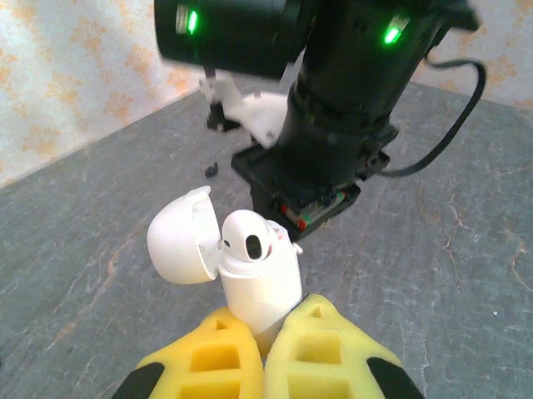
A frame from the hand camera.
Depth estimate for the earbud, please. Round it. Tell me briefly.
Maybe 8 cm.
